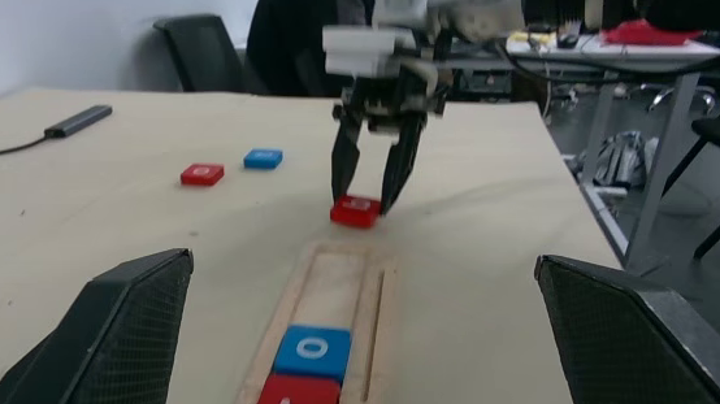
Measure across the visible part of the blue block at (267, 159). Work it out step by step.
Physical size ≈ 3.8 cm
Opposite edges: (243, 158), (281, 161)
Size in the image = √((281 - 243)² + (161 - 158)²) = 38 px
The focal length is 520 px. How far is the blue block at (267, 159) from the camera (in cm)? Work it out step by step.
Depth = focal length × physical size / size in the image = 520 × 3.8 / 38 = 52.0 cm
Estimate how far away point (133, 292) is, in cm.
7.4
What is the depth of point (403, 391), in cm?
24.3
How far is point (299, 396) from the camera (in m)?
0.226
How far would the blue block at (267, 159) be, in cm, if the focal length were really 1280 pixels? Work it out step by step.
Depth = focal length × physical size / size in the image = 1280 × 3.8 / 38 = 128.0 cm
